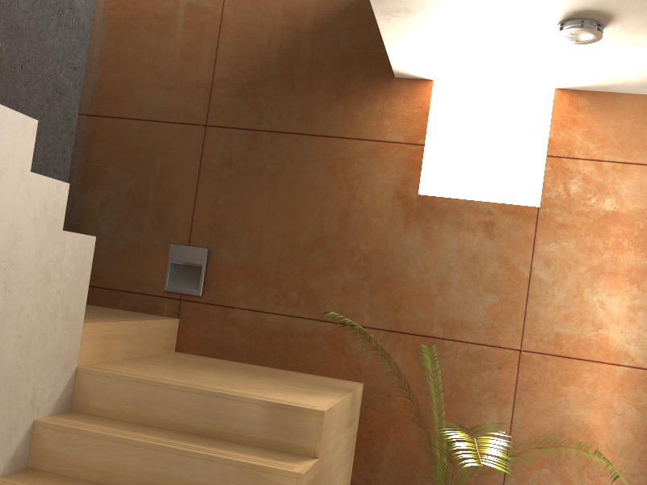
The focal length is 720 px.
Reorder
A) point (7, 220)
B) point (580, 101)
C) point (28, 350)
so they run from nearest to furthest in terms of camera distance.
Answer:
1. point (7, 220)
2. point (28, 350)
3. point (580, 101)

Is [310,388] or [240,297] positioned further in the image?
[240,297]

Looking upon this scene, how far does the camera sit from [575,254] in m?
3.52

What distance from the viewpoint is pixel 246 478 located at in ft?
8.12

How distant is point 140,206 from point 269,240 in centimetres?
78

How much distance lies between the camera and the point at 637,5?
2568 mm

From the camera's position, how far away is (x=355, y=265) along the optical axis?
12.2 ft

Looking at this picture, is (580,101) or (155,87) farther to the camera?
(155,87)

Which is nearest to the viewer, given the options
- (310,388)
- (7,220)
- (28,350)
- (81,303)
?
(7,220)

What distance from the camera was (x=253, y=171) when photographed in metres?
3.89

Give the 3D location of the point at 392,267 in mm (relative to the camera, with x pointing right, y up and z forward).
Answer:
(357, -129, 3690)

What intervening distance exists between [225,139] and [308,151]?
477 millimetres

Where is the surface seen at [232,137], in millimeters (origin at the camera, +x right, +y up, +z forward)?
(-500, 575, 3927)

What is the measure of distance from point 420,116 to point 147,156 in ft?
5.01

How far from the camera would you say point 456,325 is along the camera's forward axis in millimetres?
3599

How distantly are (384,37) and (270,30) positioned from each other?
947 mm

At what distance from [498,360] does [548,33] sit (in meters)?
1.56

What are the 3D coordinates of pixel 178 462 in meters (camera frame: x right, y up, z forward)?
(-0.52, -0.79, 2.53)

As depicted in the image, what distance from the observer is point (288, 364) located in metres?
3.75

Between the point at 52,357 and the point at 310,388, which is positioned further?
the point at 310,388

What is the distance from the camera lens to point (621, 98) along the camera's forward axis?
354cm

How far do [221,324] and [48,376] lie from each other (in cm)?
124

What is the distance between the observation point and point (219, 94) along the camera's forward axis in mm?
3965
